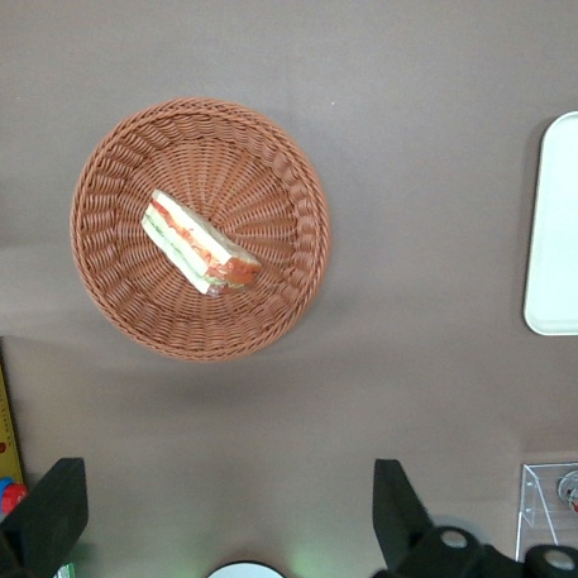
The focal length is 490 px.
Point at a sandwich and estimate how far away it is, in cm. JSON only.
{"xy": [214, 264], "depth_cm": 49.1}
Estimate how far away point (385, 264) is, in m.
0.607
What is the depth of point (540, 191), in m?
0.577
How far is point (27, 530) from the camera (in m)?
0.113
